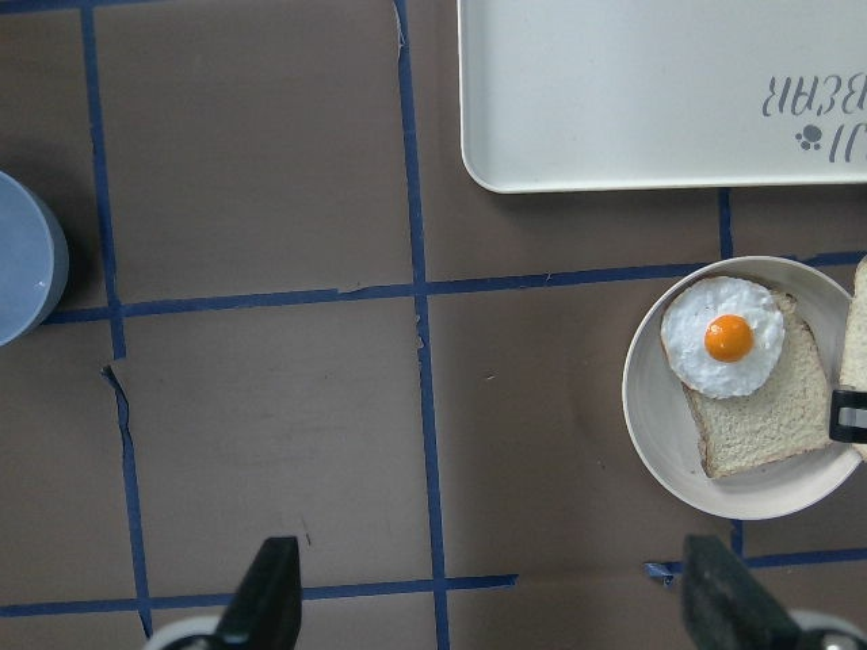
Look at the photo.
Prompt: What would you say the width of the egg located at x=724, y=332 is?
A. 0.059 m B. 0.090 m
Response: B

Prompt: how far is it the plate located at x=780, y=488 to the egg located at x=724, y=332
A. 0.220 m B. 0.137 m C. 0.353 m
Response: B

